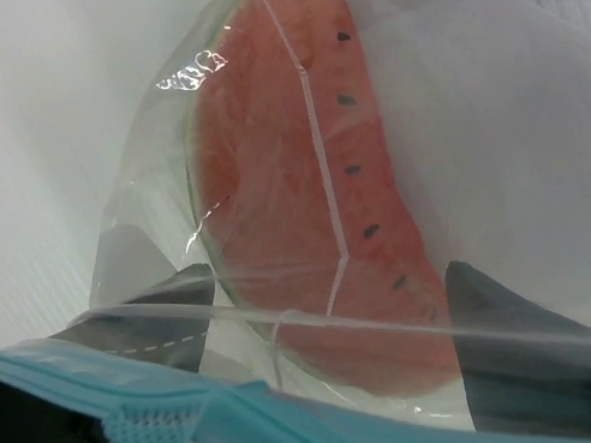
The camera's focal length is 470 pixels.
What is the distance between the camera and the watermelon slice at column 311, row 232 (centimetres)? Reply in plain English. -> Estimated at 15.8 cm.
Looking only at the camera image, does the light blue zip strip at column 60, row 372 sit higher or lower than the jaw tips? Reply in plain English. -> The light blue zip strip at column 60, row 372 is lower in the camera image.
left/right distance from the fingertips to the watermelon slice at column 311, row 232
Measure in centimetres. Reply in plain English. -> 0.5 cm to the left to line up with the watermelon slice at column 311, row 232.
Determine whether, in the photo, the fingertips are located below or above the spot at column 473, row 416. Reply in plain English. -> In the photo, the fingertips are above the spot at column 473, row 416.
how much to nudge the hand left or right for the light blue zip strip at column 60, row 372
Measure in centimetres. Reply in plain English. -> Maybe 3.9 cm to the left.
